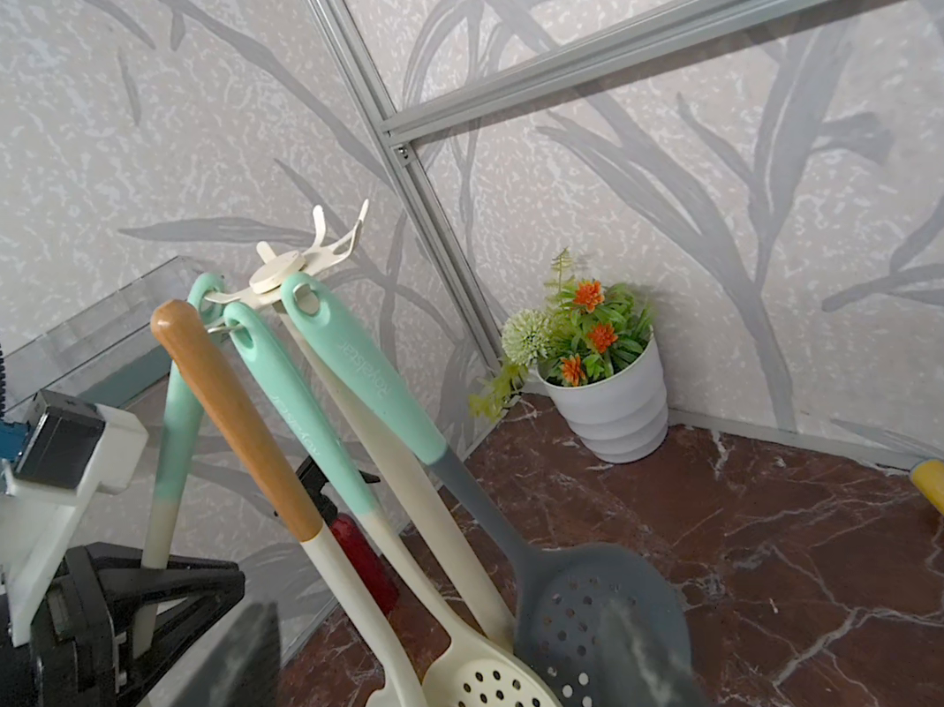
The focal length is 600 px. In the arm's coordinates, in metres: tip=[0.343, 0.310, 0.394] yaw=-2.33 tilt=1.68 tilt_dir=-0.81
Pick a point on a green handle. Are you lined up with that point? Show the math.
Green handle: at (331, 327)
Going straight down, the gripper lands: below the picture
Gap right in the picture ~ -0.049 m
Gap up in the picture ~ 0.163 m
Picture right, in the arm's axes = (cos(yaw), sin(yaw)) = (cos(-2.33), sin(-2.33)) = (-0.688, -0.725)
Picture up, in the arm's axes = (-sin(yaw), cos(yaw)) = (0.725, -0.688)
Move = gap right * picture right + gap up * picture up = -0.049 * (-0.688, -0.725) + 0.163 * (0.725, -0.688) = (0.152, -0.077) m
Target = tip + move = (0.343, 0.310) + (0.152, -0.077) = (0.495, 0.233) m
Length of the move = sqrt(0.152**2 + (-0.077)**2) = 0.170 m
Lined up (within 0.02 m)? 0.170 >= 0.02, so no
